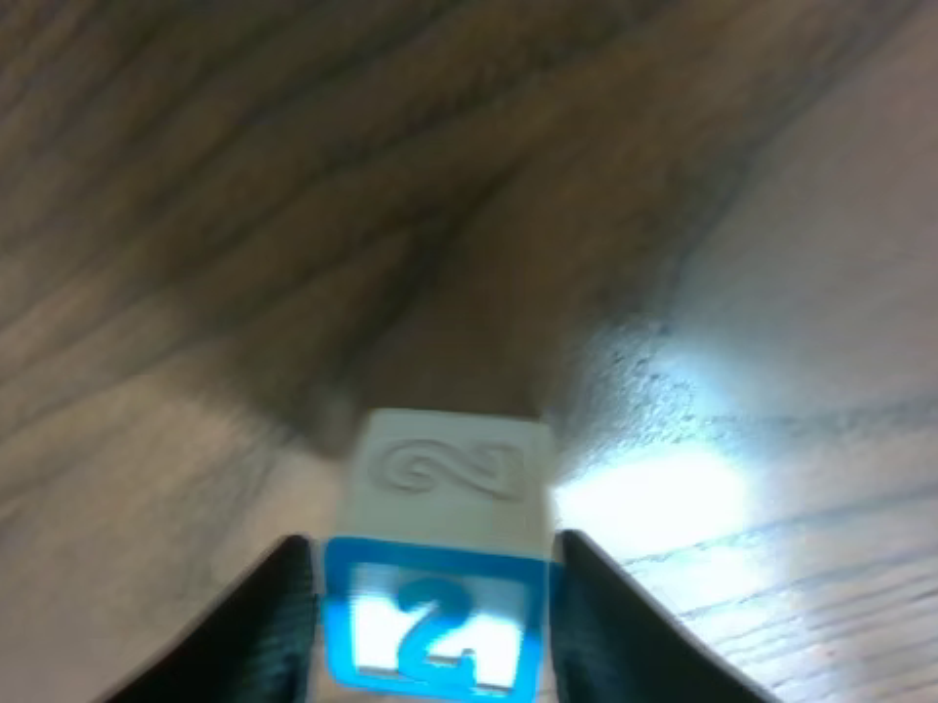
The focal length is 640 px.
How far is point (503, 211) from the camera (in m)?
0.089
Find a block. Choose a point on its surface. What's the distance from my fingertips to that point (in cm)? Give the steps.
Where the fingertips would meet: pixel (422, 581), depth ≈ 9.5 cm
Block: pixel (440, 545), depth ≈ 7.9 cm
Ahead = object depth − fingertip depth = 7.9 − 9.5 = -1.6 cm
Right of the fingertips ≈ 0.2 cm
Down from the fingertips ≈ -1.0 cm
Straight-line distance = √(ahead² + right² + down²) = √((-1.6)² + 0.2² + (-1.0)²) = 1.9 cm
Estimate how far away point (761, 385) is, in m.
0.095
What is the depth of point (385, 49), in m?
0.082
